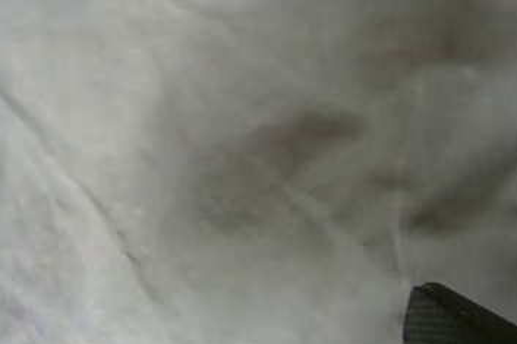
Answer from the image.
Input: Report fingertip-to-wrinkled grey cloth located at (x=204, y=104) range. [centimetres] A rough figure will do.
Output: 8 cm.
